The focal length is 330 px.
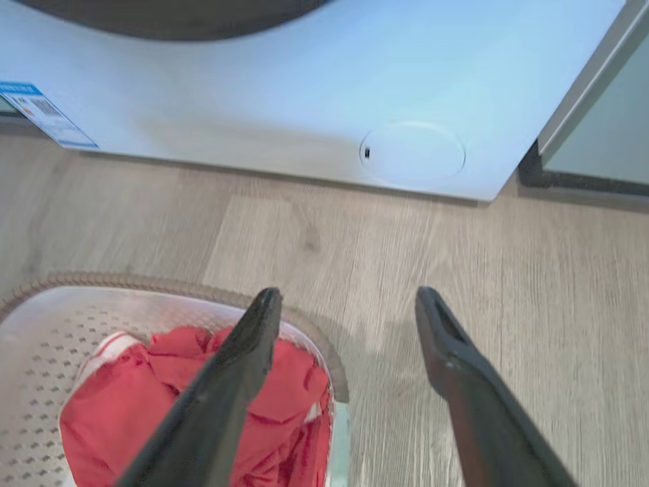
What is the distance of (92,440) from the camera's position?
30.5cm

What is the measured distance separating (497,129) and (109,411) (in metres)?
0.440

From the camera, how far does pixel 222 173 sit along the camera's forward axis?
0.483 meters

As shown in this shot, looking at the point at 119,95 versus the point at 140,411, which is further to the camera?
the point at 119,95

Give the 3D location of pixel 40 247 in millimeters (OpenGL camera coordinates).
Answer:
(-390, -5, -467)

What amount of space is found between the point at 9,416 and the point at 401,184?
438 millimetres

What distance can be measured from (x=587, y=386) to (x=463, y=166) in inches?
10.97

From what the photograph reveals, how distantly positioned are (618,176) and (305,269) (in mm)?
365

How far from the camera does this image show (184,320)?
1.065 ft

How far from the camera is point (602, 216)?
0.420m

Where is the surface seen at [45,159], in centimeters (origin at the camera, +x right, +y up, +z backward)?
(-43.6, 13.1, -53.0)

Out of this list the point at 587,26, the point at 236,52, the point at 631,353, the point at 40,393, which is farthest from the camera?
the point at 631,353

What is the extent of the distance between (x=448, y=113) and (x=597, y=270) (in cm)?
29.7

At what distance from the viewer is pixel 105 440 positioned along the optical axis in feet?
0.999

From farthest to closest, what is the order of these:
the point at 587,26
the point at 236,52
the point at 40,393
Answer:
the point at 40,393
the point at 236,52
the point at 587,26

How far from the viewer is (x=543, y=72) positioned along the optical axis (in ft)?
0.756

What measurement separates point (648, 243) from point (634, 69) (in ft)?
0.962

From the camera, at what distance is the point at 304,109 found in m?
0.314

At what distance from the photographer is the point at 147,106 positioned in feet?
1.180

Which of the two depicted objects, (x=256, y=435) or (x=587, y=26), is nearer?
(x=587, y=26)

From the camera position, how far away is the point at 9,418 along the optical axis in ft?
0.922

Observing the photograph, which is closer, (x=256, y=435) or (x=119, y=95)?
(x=256, y=435)

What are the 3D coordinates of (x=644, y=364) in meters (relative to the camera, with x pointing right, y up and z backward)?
(0.363, -0.138, -0.347)
